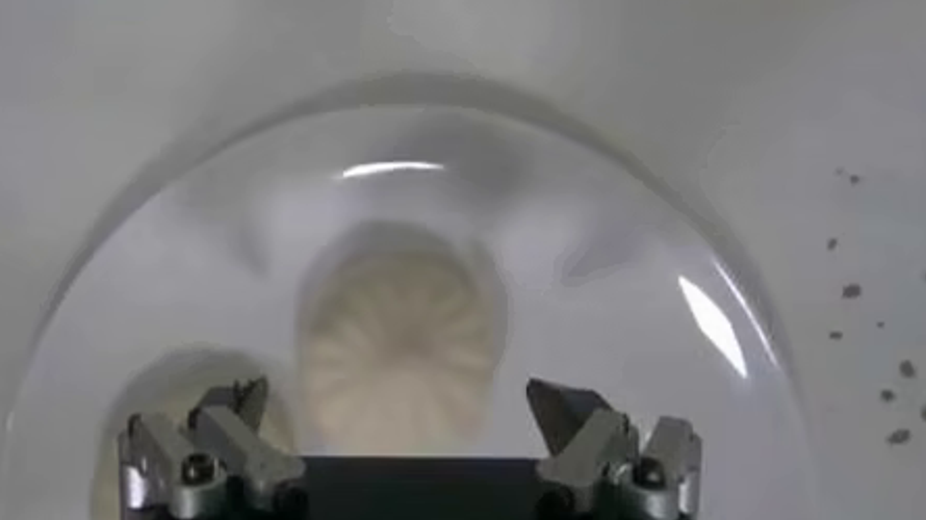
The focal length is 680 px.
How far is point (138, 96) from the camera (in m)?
0.300
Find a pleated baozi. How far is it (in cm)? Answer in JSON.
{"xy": [402, 335], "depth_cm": 28.8}
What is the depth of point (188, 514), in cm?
14.1
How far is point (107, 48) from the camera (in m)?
0.302
